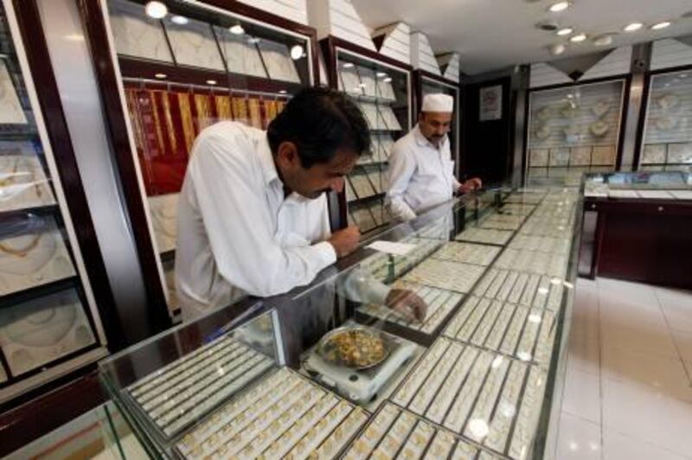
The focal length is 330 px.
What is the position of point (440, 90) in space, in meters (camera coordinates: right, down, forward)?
(1.26, -1.86, 4.41)

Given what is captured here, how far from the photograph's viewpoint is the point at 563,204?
2.25 metres

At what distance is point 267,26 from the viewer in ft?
6.79

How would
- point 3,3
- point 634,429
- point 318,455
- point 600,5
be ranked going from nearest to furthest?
point 318,455 → point 3,3 → point 634,429 → point 600,5

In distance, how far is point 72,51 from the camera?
1.31m

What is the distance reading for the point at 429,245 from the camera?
4.94 ft

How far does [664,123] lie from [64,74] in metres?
6.62

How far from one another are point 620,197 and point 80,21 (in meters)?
4.00

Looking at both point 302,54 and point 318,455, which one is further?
point 302,54

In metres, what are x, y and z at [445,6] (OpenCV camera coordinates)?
(0.89, -1.99, 2.95)

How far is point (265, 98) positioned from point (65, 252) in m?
1.47

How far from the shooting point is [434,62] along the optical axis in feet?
13.0

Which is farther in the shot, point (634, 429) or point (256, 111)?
point (256, 111)

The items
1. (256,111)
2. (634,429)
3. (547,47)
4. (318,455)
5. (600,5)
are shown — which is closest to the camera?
(318,455)

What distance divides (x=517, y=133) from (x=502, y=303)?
541 cm

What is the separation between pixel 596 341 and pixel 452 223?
1572 millimetres

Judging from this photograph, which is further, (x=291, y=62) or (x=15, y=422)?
(x=291, y=62)

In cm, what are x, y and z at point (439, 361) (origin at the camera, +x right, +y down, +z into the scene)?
(22, 31, 77)

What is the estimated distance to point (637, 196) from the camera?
3027mm

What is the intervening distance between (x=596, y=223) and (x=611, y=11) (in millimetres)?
2074

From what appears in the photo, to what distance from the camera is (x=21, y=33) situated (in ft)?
3.87

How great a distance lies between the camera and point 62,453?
1.09 metres

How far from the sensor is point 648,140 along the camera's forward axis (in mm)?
4801
